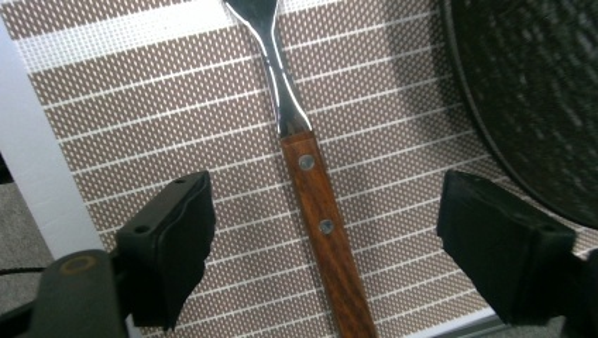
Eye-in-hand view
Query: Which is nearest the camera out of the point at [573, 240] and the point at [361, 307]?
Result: The point at [573, 240]
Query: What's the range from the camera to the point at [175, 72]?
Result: 114 millimeters
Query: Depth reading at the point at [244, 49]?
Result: 115 millimeters
